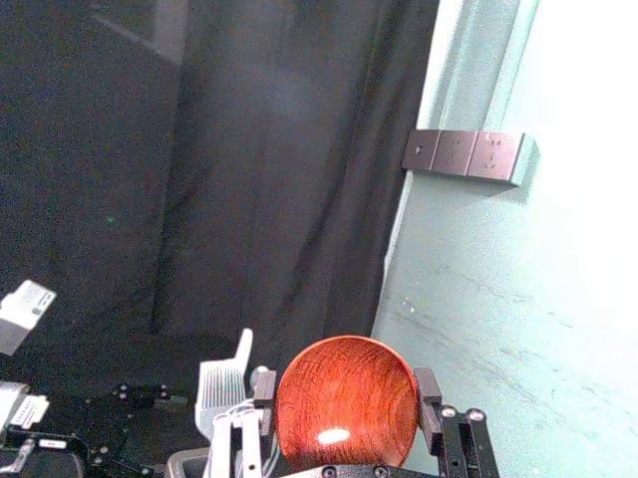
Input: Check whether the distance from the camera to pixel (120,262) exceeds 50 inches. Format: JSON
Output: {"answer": false}
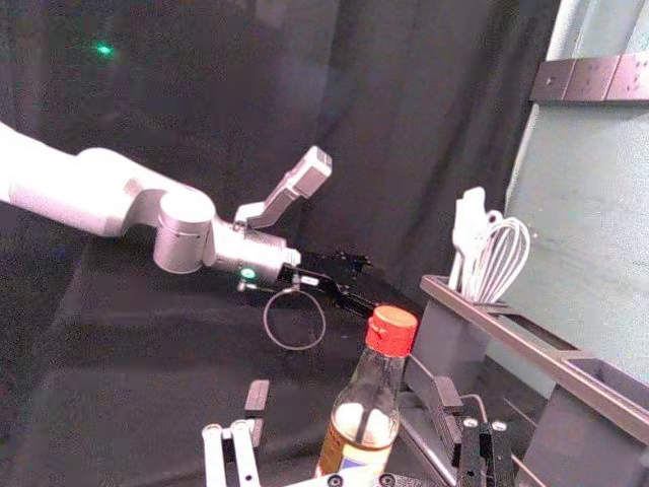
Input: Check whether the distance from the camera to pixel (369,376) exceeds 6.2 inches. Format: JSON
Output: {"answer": true}
